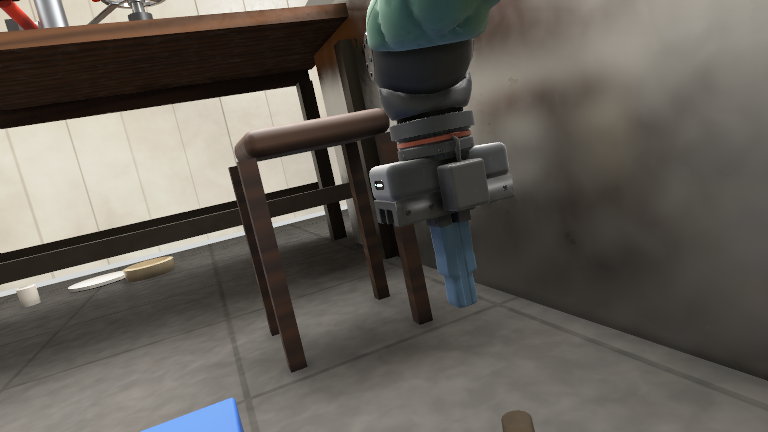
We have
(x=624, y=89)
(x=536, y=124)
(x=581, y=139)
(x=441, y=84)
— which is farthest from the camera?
(x=536, y=124)

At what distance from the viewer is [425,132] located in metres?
0.354

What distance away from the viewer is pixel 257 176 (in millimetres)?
778

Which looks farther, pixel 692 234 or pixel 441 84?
pixel 692 234

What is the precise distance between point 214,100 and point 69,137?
2.861ft

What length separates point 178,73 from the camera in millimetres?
1642

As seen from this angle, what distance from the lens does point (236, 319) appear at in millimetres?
1200

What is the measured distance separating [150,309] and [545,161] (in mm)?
1322

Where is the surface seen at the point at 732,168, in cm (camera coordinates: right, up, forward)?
(38.7, 5.3, 51.3)

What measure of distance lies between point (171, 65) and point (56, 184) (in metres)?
1.805

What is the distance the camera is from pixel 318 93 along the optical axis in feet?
10.950

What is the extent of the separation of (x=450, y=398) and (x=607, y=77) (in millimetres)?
488

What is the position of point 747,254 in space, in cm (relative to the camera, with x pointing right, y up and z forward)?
(41.0, -4.3, 52.1)

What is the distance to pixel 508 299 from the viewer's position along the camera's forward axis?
946 millimetres

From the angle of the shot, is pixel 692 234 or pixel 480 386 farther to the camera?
pixel 480 386

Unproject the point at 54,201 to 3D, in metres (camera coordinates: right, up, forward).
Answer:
(-1.977, 0.087, 2.772)

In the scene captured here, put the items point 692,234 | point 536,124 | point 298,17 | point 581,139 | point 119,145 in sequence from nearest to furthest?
point 692,234, point 581,139, point 536,124, point 298,17, point 119,145

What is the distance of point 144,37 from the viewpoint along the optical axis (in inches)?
47.43

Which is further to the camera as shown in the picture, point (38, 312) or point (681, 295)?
point (38, 312)

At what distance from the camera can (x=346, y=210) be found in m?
3.118

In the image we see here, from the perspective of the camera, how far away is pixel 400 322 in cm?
94.5

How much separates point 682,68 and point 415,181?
0.395 m

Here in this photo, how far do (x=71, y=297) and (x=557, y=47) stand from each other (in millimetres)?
2193
